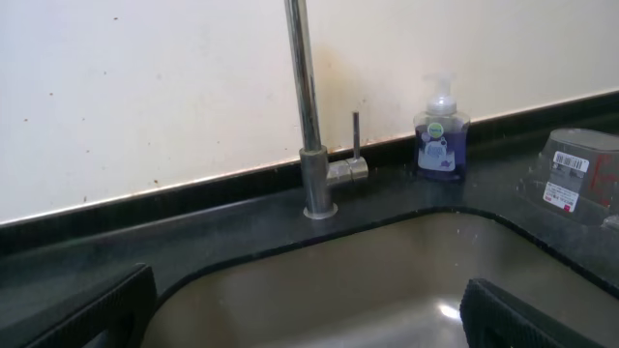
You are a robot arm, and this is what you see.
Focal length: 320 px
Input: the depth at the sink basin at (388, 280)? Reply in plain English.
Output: Relative to the camera, the sink basin at (388, 280) sits at a depth of 443 millimeters.
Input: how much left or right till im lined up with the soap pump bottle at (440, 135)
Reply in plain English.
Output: Measured sideways from the fingers, the position of the soap pump bottle at (440, 135) is 193 millimeters right.
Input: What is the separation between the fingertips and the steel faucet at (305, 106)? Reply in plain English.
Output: The steel faucet at (305, 106) is located 324 millimeters from the end effector's fingertips.
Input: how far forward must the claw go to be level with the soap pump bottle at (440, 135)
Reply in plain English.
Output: The axial distance from the jaws to the soap pump bottle at (440, 135) is 386 millimeters.
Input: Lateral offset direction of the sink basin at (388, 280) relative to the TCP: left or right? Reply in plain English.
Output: For alignment with the sink basin at (388, 280), the direction of travel is right.
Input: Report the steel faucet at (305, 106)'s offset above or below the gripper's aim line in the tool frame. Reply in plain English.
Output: The up/down move of the end effector in its own frame that lines it up with the steel faucet at (305, 106) is 34 millimeters down.
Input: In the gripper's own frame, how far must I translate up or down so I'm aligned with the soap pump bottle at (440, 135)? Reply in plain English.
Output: The gripper's vertical error to the soap pump bottle at (440, 135), expressed in its own frame, is 96 millimeters down.
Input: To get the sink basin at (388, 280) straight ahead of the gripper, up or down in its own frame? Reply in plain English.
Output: In the tool frame, pointing straight at the sink basin at (388, 280) requires the gripper to move down.
